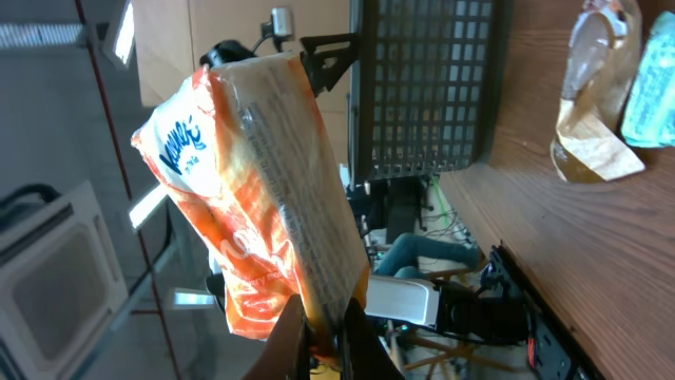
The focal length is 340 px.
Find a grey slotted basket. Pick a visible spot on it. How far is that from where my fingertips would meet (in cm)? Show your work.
Where the fingertips would meet: at (333, 314), depth: about 9.5 cm
Grey slotted basket: at (418, 78), depth: about 61.3 cm
Forward = object depth - fingertip depth = 61.3 - 9.5 = 51.8 cm
Right of the fingertips: about 15.0 cm
Down from the fingertips: about -23.2 cm
Straight-line distance = sqrt(forward^2 + right^2 + down^2) = sqrt(51.8^2 + 15.0^2 + (-23.2)^2) = 58.7 cm
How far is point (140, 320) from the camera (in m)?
3.865
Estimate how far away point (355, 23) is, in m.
0.566
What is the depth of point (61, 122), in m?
2.877
